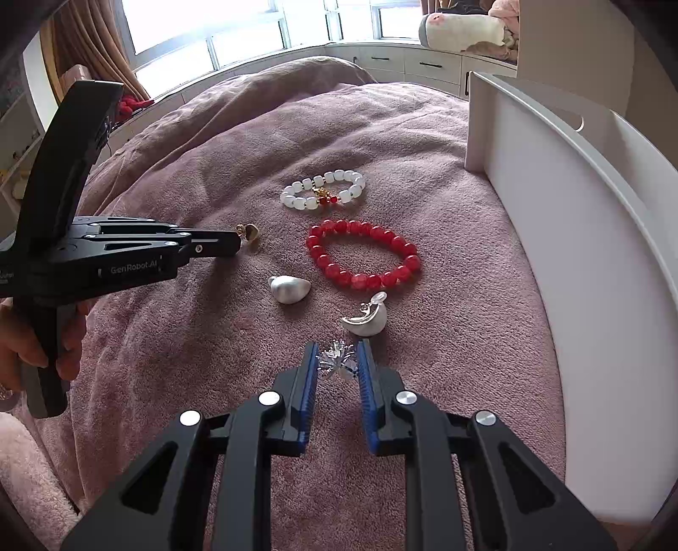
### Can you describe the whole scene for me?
Several pieces of jewelry, including two beaded bracelets and some small shiny silver-toned pieces, are laid out on a fuzzy mauve cover. One black gripper reaches in from the left, held by a hand, while another pair of jaws comes in from the bottom around a spiky silver piece. A white bin stands on the right, and there are bright windows and low cabinets in the background.

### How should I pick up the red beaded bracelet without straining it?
Lift it gently, without stretching it.

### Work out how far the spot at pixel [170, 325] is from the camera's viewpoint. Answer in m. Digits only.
0.157

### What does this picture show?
It shows two grippers handling small pieces of jewelry on a soft pinkish-purple cover, beside a white container in a bright room.

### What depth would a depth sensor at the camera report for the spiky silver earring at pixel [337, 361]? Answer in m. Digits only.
0.124

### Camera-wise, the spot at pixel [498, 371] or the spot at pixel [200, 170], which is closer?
spot at pixel [498, 371]

